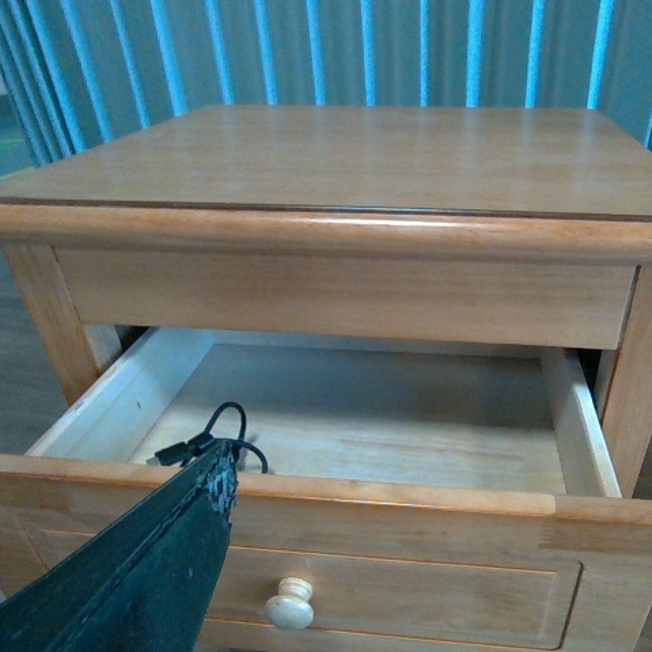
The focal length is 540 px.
Question: If the drawer at (439, 492) were knocked straight sideways toward the closer of the photo's left and right edges, which edge would it head for, right or left?
(A) right (B) left
Answer: A

Question: Where would you grab the drawer at (439, 492), its left or right side, to pull it in toward the middle of the image?
(A) left (B) right
Answer: A

